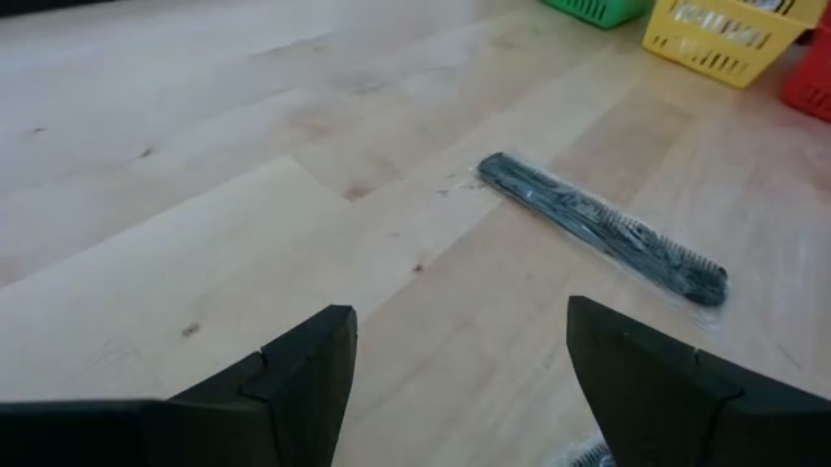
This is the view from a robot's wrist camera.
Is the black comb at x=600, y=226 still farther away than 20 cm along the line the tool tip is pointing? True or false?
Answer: False.
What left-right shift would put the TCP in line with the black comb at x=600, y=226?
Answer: 7.6 cm to the right.
